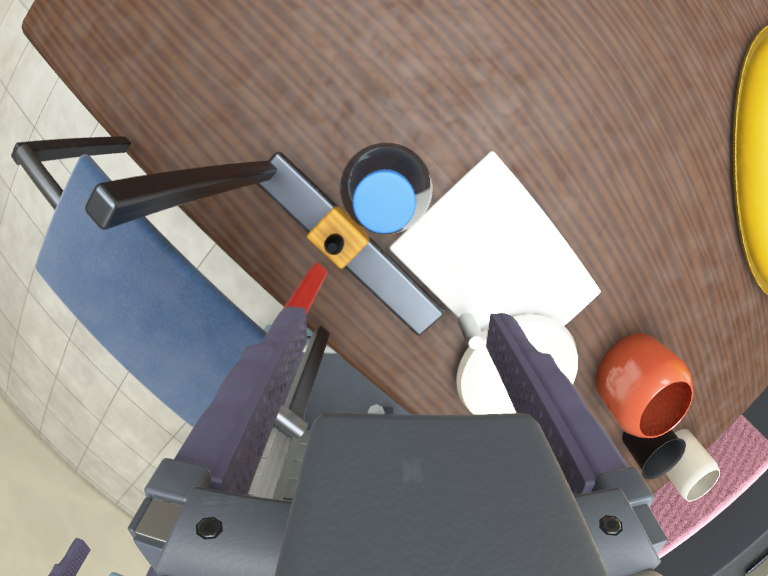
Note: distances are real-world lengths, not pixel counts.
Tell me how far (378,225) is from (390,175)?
2.8 centimetres

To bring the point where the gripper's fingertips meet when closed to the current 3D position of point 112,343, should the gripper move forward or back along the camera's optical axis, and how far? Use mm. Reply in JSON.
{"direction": "forward", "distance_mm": 99}

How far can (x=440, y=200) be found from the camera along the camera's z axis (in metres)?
0.456

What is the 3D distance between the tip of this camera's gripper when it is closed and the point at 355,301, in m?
0.345

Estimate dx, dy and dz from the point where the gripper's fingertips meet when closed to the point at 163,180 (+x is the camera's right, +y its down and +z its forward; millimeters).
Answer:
(-143, -84, 36)

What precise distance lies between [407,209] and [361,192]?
2.6 centimetres

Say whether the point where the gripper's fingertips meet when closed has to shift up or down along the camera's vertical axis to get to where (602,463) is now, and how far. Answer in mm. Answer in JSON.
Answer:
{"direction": "down", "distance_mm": 25}

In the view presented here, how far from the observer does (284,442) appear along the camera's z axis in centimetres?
102.8

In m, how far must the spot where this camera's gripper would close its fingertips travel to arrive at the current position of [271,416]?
0.074

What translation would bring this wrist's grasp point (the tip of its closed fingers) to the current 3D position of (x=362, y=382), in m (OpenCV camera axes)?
(-0.074, 0.279, 1.007)

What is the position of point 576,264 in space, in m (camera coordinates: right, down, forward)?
(0.264, -0.032, 0.478)

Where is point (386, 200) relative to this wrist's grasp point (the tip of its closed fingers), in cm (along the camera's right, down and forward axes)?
(-0.5, -6.4, 3.1)

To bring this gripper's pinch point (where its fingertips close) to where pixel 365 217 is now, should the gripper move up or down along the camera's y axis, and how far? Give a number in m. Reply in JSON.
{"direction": "up", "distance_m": 0.055}

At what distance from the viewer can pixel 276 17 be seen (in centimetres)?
38.2

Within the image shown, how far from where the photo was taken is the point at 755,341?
53.1 cm

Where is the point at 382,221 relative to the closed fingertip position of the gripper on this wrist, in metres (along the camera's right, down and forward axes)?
(-0.007, -0.053, 0.035)

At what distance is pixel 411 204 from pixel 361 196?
2.7 centimetres

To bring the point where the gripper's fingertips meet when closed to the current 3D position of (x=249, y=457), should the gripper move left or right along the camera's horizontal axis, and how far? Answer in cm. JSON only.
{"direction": "left", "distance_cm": 4.1}

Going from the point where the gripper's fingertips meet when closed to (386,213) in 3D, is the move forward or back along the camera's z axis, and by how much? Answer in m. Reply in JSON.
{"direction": "forward", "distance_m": 0.034}

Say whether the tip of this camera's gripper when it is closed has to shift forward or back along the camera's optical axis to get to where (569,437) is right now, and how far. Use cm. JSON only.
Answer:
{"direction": "back", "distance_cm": 8.1}
